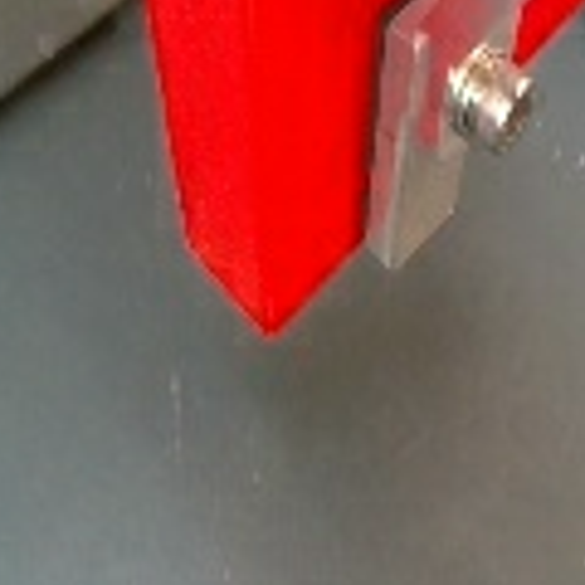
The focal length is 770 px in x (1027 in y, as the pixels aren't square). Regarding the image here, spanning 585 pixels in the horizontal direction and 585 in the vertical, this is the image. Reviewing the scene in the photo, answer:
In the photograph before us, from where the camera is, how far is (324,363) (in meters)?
0.19

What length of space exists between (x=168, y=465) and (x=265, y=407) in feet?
0.08

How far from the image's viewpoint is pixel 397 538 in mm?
171

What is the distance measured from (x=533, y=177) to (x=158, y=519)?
0.416ft

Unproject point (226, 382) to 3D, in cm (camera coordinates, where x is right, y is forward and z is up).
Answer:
(-1.6, 18.8, -1.7)

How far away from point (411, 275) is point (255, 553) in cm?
7.0

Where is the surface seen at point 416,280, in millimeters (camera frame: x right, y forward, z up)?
(33, 203, 2)

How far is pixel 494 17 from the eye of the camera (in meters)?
0.12

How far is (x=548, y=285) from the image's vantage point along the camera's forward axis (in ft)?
0.66

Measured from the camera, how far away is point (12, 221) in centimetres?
21.0

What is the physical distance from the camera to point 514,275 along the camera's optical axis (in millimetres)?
203

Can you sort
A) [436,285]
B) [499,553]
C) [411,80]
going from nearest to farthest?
[411,80], [499,553], [436,285]

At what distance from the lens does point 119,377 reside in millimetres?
189

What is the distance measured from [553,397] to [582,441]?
11mm

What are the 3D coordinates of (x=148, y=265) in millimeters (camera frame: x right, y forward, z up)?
(-38, 204, 5)

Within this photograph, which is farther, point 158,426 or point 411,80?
point 158,426

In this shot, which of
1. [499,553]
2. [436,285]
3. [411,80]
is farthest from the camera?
[436,285]

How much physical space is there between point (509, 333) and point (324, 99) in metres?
0.10

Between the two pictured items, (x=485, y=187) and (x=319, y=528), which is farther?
(x=485, y=187)

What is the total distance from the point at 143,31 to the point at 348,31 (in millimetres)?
147

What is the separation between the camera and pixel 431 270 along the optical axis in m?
0.20

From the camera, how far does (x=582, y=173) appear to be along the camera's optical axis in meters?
0.22
